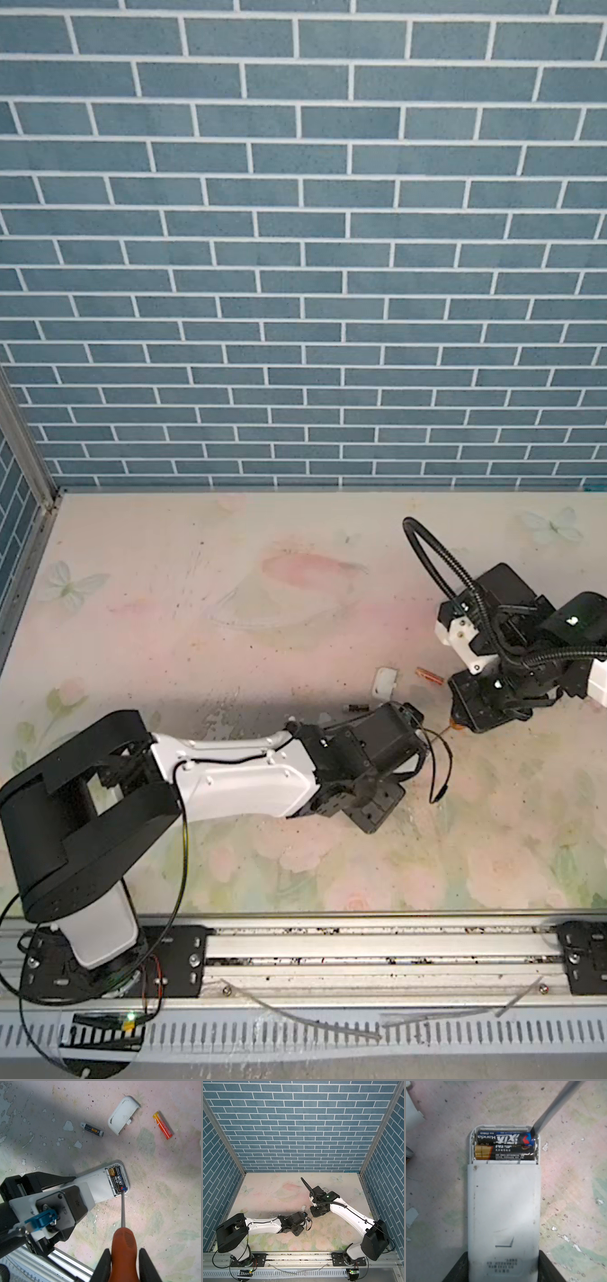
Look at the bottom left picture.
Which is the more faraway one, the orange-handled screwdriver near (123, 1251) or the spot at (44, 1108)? spot at (44, 1108)
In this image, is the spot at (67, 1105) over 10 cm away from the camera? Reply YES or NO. YES
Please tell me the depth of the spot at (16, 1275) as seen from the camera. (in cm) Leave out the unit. 35.6
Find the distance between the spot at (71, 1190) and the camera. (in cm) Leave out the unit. 11.4
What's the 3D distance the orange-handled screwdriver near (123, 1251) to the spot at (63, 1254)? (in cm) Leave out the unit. 26.7
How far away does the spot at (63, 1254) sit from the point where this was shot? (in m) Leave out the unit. 0.297
